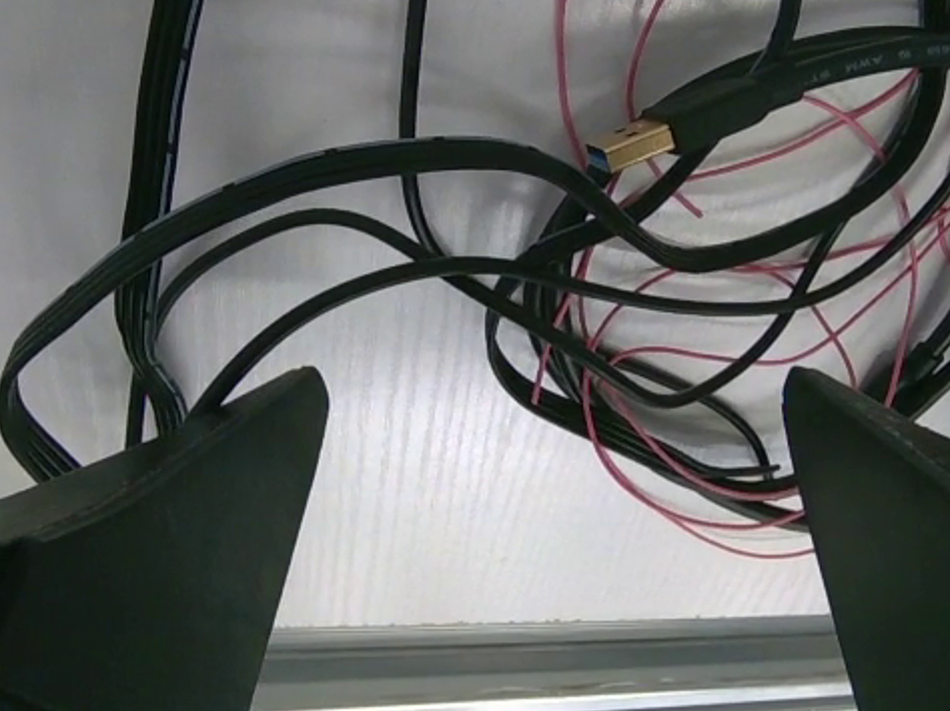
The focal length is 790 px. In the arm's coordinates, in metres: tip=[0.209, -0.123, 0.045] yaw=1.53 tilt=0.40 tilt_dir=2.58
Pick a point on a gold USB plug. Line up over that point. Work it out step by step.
Gold USB plug: at (642, 141)
Going straight down, the gripper lands at: (524, 303)
Error right in the image ≈ 0.021 m
Error up in the image ≈ 0.040 m
Image right, in the arm's axes = (cos(yaw), sin(yaw)) = (cos(1.53), sin(1.53)) = (0.041, 0.999)
Image up, in the arm's axes = (-sin(yaw), cos(yaw)) = (-0.999, 0.041)
Move = error right × image right + error up × image up = 0.021 × (0.041, 0.999) + 0.040 × (-0.999, 0.041) = (-0.039, 0.023) m
New position = tip + move = (0.209, -0.123) + (-0.039, 0.023) = (0.170, -0.100) m
Distance to move = √((-0.039)² + 0.023²) = 0.045 m
Lined up already (within 0.02 m)? 0.045 ≥ 0.02, so no
